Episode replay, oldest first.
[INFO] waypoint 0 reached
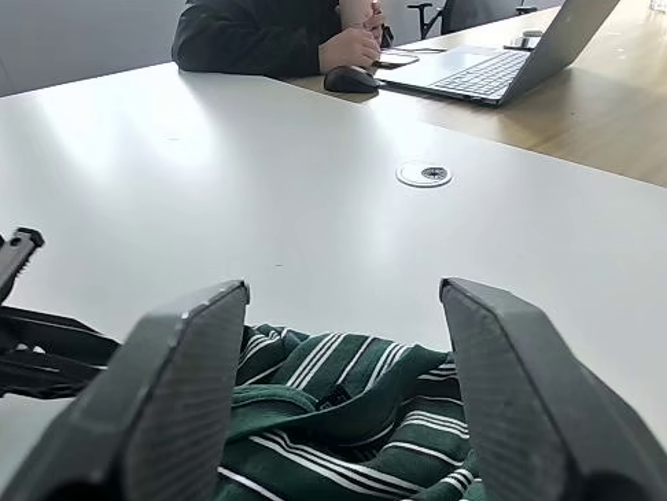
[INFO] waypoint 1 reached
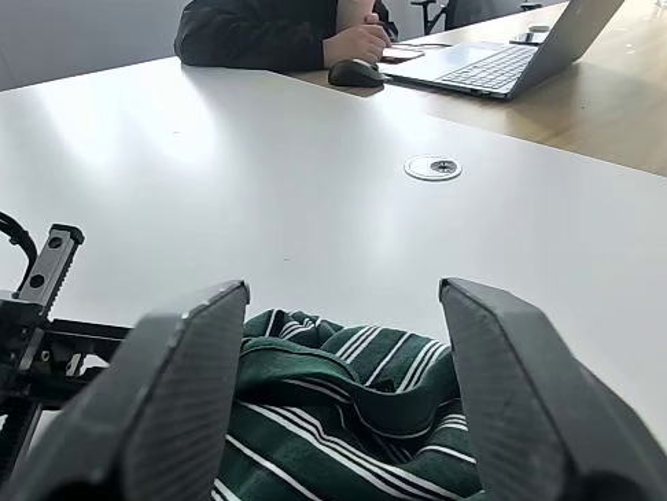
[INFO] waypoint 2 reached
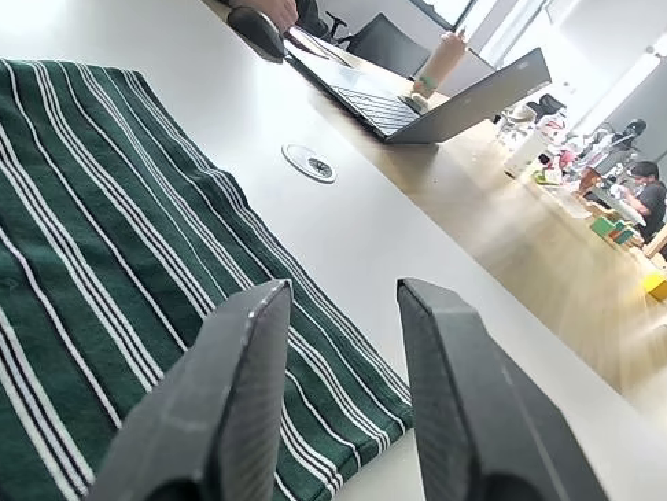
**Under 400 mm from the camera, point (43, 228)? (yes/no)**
Yes.

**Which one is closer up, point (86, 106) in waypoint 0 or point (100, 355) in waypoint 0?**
Point (100, 355) in waypoint 0.

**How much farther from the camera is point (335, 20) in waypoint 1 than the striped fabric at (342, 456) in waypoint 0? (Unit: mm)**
731 mm.

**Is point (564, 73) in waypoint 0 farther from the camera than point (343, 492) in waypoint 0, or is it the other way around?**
Point (564, 73) in waypoint 0.

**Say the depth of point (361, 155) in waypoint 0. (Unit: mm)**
~516 mm.

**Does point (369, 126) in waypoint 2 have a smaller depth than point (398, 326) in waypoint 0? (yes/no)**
No.

